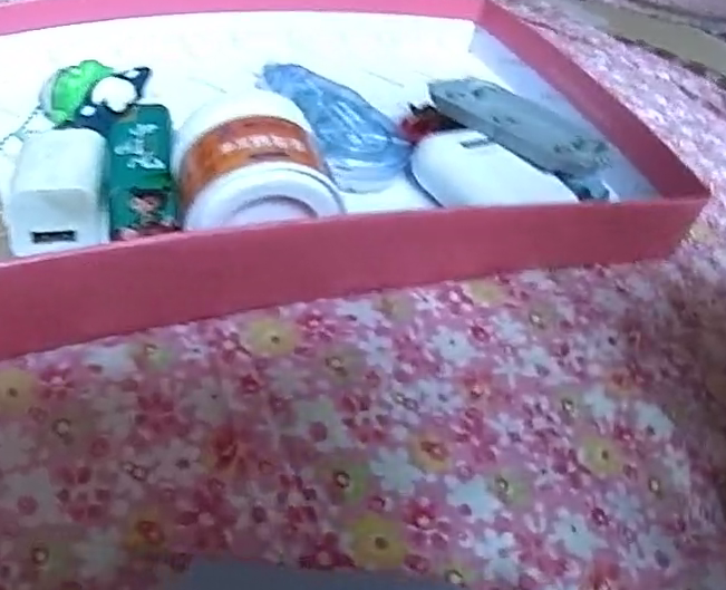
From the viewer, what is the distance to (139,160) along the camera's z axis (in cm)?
19.8

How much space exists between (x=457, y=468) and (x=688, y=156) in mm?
262

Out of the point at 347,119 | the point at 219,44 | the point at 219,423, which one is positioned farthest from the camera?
the point at 219,44

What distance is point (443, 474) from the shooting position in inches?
6.00

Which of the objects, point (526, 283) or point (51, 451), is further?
point (526, 283)

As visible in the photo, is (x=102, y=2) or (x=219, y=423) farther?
(x=102, y=2)

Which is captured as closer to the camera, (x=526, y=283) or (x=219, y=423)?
(x=219, y=423)

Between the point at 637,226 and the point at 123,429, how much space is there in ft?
0.565

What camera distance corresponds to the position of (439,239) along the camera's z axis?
0.604 feet

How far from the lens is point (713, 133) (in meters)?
0.365

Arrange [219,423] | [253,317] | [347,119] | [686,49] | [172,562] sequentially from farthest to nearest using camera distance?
[686,49]
[347,119]
[253,317]
[219,423]
[172,562]

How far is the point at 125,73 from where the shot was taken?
8.40 inches

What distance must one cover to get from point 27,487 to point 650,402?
6.50 inches

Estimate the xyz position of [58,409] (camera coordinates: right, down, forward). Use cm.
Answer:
(-7.0, 2.4, 14.4)

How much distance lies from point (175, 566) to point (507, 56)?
0.283 meters

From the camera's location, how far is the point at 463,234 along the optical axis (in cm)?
18.6

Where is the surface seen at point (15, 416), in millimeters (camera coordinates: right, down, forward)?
(-80, 25, 140)

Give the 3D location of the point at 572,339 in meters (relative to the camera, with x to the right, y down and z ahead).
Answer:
(0.062, 0.012, 0.196)

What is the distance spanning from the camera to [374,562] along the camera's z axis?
0.436 feet

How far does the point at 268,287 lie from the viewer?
0.173 m

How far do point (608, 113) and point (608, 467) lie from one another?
6.60 inches

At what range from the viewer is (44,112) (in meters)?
0.228
